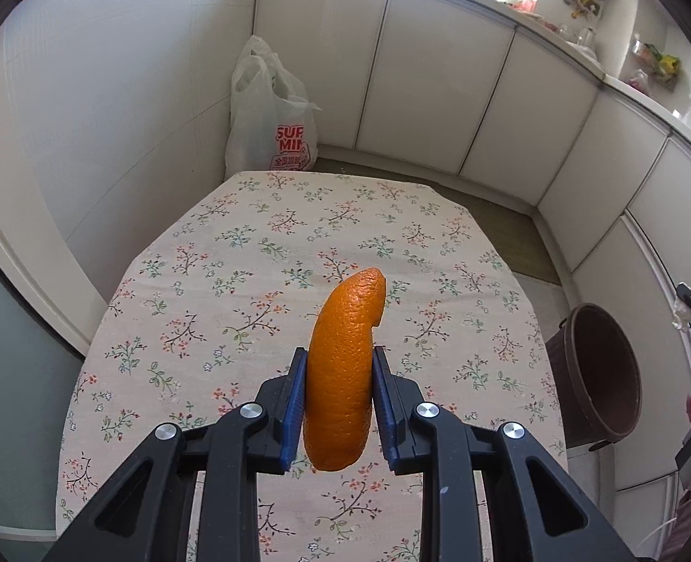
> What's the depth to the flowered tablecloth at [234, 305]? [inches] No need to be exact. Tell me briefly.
I'd estimate 12 inches.
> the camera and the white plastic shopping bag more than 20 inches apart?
yep
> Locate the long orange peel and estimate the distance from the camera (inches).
[343, 365], 4 inches
